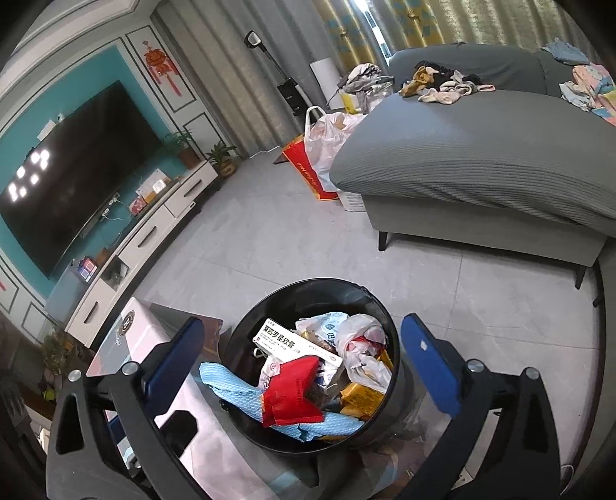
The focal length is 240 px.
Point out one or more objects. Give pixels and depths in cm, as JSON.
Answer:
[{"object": "red wrapper", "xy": [292, 390], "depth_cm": 20.9}, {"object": "grey sofa", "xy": [481, 161], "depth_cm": 34.8}, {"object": "white medicine box", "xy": [287, 340], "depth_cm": 28.7}, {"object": "black round trash bin", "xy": [308, 294], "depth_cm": 32.3}, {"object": "light blue cloth", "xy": [227, 384], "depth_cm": 23.0}]

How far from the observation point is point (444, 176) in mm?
413

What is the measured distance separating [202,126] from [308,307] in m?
2.558

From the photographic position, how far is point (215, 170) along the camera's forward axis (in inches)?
86.85

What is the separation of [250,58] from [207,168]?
112.7 centimetres

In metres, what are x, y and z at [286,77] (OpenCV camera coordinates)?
(-0.138, -1.277, 1.413)

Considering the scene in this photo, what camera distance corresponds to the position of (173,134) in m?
1.895

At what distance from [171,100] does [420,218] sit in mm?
2532

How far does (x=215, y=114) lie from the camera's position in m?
2.200

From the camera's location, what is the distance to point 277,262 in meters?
1.047

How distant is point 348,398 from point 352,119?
0.936m

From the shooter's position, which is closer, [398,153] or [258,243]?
[398,153]

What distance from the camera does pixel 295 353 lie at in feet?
0.885

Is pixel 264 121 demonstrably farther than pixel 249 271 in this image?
Yes

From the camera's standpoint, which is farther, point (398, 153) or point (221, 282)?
point (221, 282)

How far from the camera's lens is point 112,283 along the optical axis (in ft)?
4.747

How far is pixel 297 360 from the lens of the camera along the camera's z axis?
0.809ft

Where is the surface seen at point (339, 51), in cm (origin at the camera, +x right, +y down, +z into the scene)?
(23.8, -138.6, 121.3)
